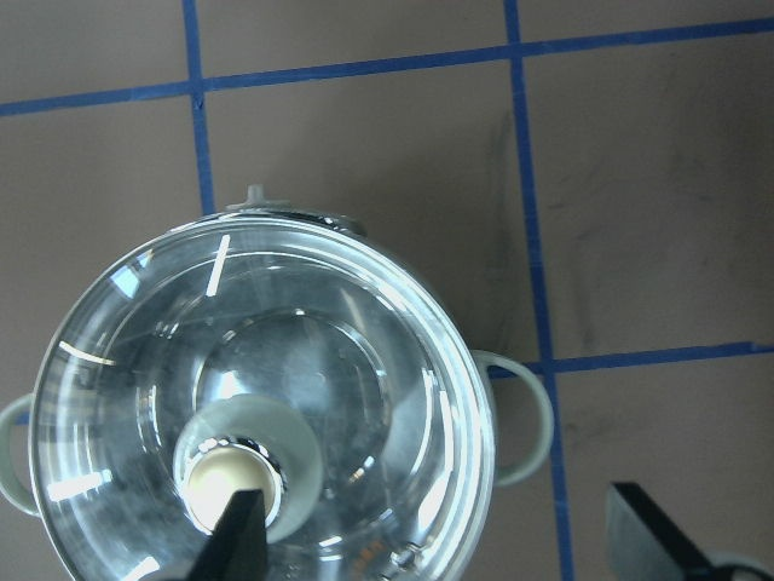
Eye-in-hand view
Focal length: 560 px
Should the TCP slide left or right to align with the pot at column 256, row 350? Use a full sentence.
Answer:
Relative to the end effector, the pot at column 256, row 350 falls on the left.
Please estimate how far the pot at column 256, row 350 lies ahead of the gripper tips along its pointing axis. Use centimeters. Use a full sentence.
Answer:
In the gripper's forward direction, the gap from the tips to the pot at column 256, row 350 measures 20.3 cm.
